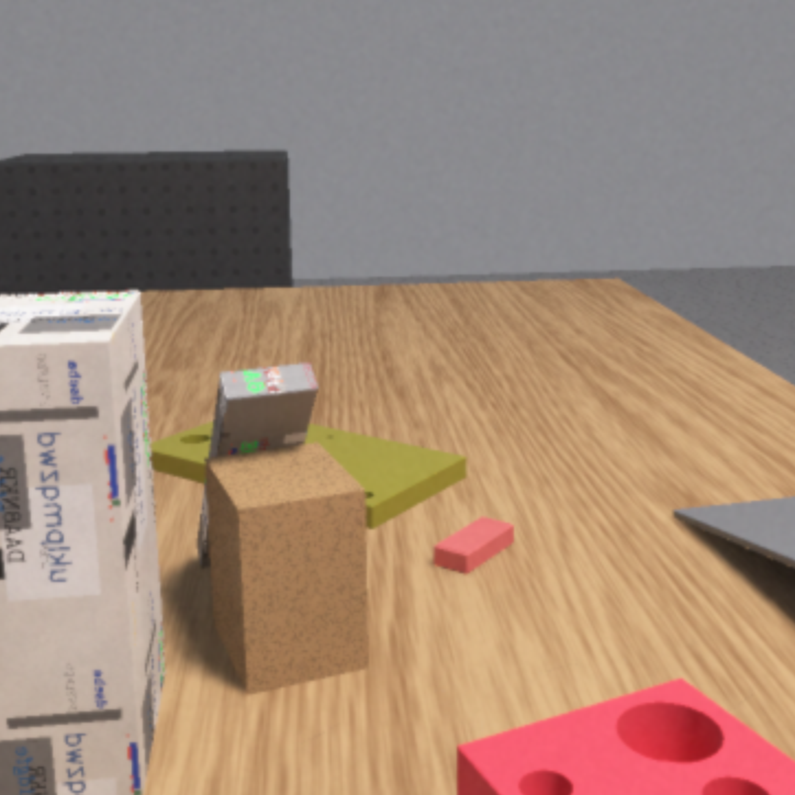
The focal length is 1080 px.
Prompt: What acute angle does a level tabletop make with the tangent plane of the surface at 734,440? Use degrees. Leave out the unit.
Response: 0

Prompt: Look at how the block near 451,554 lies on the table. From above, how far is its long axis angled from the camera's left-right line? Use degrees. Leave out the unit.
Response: 54

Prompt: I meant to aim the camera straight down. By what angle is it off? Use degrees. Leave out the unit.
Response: 74

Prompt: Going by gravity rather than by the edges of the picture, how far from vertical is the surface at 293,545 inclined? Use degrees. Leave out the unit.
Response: 0

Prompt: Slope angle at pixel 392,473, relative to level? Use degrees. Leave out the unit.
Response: 0

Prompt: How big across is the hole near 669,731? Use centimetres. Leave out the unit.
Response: 3.7

